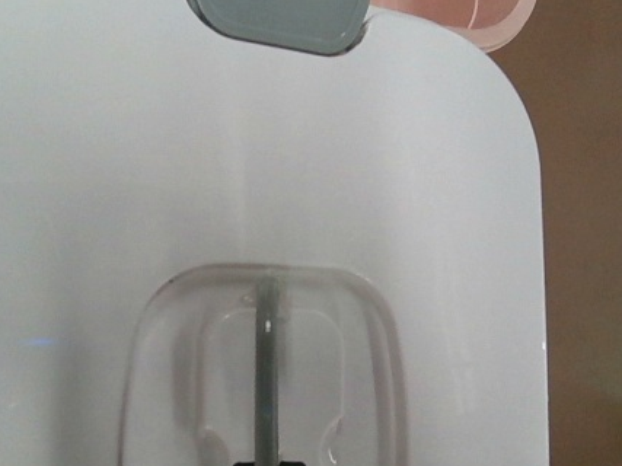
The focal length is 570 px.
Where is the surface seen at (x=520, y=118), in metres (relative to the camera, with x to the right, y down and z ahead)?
(0.083, -0.045, 0.230)

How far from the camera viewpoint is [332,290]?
20.2 centimetres

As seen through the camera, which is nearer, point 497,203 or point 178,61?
point 178,61

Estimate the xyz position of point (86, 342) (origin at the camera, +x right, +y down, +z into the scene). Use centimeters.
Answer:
(-6.9, 3.4, 17.0)

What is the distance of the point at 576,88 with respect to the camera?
57.1 centimetres

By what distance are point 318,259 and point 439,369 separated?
6.0cm

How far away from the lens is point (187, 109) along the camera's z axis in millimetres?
195

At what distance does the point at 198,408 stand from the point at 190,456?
0.015 m

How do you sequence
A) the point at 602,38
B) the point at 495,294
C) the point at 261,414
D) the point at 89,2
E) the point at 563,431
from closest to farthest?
the point at 261,414 → the point at 89,2 → the point at 495,294 → the point at 563,431 → the point at 602,38

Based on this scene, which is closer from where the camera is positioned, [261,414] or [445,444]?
[261,414]

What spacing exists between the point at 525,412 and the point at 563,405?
38.1cm

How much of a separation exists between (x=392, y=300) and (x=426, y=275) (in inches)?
0.64

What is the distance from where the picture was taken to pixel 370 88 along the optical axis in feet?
0.719

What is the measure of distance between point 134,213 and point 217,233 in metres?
0.028

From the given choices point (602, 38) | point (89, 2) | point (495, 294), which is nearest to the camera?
point (89, 2)

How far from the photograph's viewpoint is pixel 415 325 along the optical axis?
204 millimetres

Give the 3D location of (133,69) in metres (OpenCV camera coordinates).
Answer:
(-0.059, -0.054, 0.190)

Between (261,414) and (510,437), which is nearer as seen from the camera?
(261,414)

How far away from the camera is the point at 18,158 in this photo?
0.170 meters

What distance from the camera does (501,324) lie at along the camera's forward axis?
0.211 m

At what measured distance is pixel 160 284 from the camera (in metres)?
0.182

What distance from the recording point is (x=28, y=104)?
0.572 feet

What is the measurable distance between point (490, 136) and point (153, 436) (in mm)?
166
